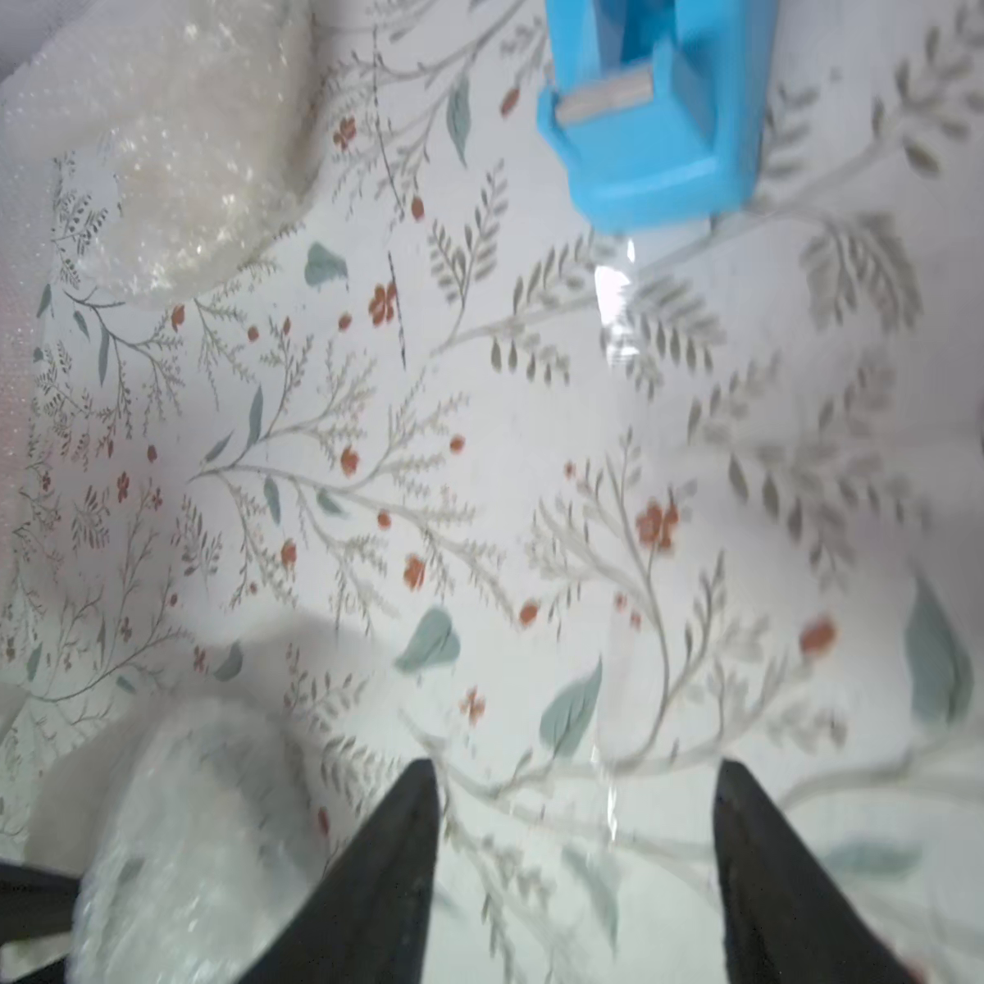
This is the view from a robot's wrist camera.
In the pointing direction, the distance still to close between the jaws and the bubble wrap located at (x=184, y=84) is 21 cm.
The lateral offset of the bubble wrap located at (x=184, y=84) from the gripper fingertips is 16 cm to the left.
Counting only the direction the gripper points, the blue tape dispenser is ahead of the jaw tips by 8 cm.
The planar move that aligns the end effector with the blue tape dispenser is 2 cm to the right and 10 cm up.
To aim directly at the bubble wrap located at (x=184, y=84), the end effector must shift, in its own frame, up.
